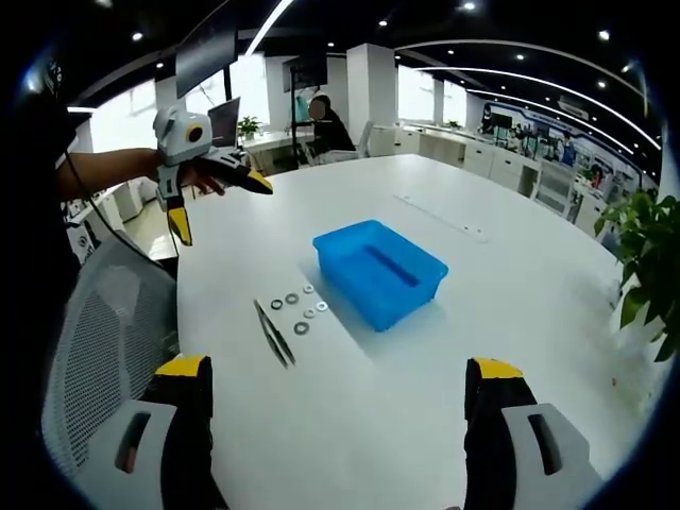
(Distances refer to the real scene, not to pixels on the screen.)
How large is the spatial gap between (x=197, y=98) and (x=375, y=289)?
4.38m

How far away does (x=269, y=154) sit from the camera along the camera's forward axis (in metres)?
2.37

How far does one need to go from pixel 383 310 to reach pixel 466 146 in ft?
9.01

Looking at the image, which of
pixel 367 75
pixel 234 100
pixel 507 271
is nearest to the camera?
pixel 507 271

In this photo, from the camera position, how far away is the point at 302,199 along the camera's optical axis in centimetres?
60.5

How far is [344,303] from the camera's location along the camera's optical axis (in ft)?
0.99

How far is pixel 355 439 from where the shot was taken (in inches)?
6.27

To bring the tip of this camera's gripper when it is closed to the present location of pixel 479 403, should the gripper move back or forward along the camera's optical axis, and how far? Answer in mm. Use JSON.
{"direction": "back", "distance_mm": 63}

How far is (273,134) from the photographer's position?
2.59 m

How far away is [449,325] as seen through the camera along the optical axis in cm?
26.3

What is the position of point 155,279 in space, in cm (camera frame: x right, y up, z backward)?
(-32.0, -3.5, -28.6)

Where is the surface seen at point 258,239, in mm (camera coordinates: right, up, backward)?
(-172, 41, -439)

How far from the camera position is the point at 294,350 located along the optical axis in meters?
0.24

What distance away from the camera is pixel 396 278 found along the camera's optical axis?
0.33 m

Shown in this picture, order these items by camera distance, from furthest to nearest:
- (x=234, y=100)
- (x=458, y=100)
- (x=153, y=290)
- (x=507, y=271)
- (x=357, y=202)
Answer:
(x=458, y=100)
(x=234, y=100)
(x=357, y=202)
(x=507, y=271)
(x=153, y=290)

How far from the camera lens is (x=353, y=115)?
12.672 ft

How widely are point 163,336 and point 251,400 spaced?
0.18 meters

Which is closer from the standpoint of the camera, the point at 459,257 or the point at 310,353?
the point at 310,353

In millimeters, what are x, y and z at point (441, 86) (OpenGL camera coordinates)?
(2485, 4339, -3975)

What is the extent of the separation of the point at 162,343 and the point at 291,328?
0.20 meters

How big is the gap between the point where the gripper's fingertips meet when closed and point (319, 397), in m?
0.11

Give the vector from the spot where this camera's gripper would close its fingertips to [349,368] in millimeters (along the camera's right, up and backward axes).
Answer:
(3, -57, -99)

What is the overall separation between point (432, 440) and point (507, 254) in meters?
0.40

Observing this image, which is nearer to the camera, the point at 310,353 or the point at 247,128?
the point at 310,353

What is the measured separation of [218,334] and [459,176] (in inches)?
38.67

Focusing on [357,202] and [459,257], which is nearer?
[459,257]

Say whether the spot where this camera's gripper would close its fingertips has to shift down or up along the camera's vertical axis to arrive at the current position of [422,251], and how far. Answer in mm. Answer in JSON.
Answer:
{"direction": "up", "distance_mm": 73}
